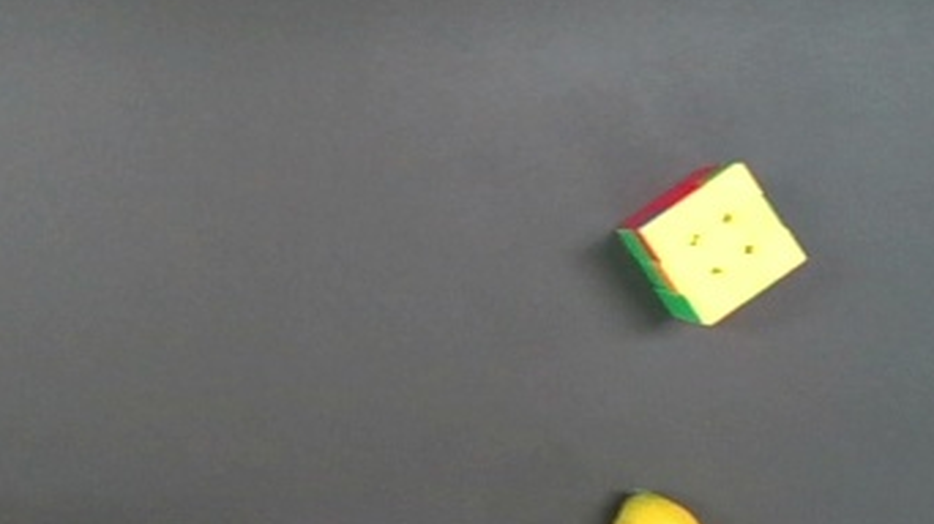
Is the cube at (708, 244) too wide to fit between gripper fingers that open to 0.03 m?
yes
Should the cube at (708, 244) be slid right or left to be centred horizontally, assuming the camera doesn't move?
left
